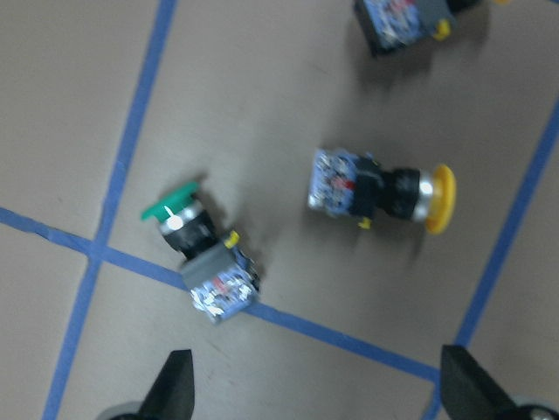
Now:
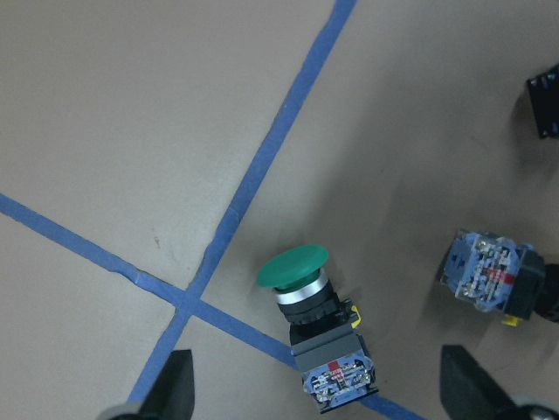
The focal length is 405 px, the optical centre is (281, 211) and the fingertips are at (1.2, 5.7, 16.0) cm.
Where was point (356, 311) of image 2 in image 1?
[234, 234]
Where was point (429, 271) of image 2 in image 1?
[299, 193]
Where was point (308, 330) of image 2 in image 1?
[192, 255]
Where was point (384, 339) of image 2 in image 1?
[271, 259]
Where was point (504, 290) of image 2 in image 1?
[348, 196]
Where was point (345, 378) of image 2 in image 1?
[229, 292]
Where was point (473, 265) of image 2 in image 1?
[319, 178]
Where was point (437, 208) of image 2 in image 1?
[296, 136]
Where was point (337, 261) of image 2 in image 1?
[219, 198]
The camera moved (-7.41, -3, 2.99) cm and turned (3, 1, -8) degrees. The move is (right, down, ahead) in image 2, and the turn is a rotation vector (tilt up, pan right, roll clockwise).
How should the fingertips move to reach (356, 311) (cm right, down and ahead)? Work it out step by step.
Same point in image 1: (234, 234)
Lens distortion: small
Without the rotation = (234, 234) rotated by (-3, -1, 8) degrees = (222, 248)
Parallax in x = 222 - 356 = -134 px
Pixels from centre = 222 - 281 = -59 px
Depth = (focal length × move right - pixels from centre × move ahead) / parallax = (405 × (-7.41) - (-59) × 2.99) / (-134) = (-3001.05 - (-176.41)) / (-134) = -2824.64 / (-134) = 21.1 cm
Right of the camera = (x - centre x) × depth / focal length = (356 - 281) × 21.1 / 405 = 3.9 cm
Down from the camera = (y - centre y) × depth / focal length = (311 - 211) × 21.1 / 405 = 5.2 cm
Offset = (right, down, depth) - fingertips = (3.9, 5.2, 21.1) - (1.2, 5.7, 16.0) = (2.7, -0.5, 5.1) cm
Between the fingers? no
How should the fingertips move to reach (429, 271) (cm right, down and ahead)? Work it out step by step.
Same point in image 1: (299, 193)
Lens distortion: small
Without the rotation = (299, 193) rotated by (-3, -1, 8) degrees = (293, 216)
Parallax in x = 293 - 429 = -136 px
Pixels from centre = 293 - 281 = 12 px
Depth = (focal length × move right - pixels from centre × move ahead) / parallax = (405 × (-7.41) - 12 × 2.99) / (-136) = (-3001.05 - 35.88) / (-136) = -3036.93 / (-136) = 22.3 cm
Right of the camera = (x - centre x) × depth / focal length = (429 - 281) × 22.3 / 405 = 8.1 cm
Down from the camera = (y - centre y) × depth / focal length = (271 - 211) × 22.3 / 405 = 3.3 cm
Offset = (right, down, depth) - fingertips = (8.1, 3.3, 22.3) - (1.2, 5.7, 16.0) = (6.9, -2.4, 6.3) cm
Between the fingers? no
